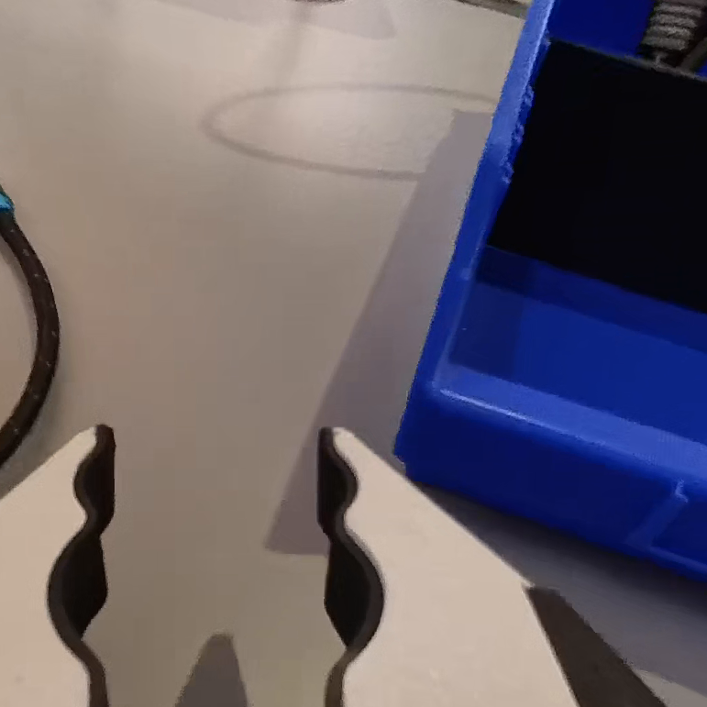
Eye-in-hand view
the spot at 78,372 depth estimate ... 230 millimetres.
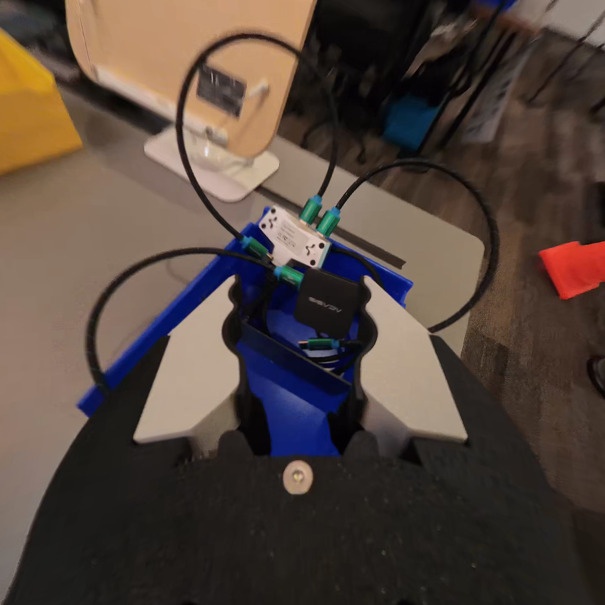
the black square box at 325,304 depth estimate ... 253 millimetres.
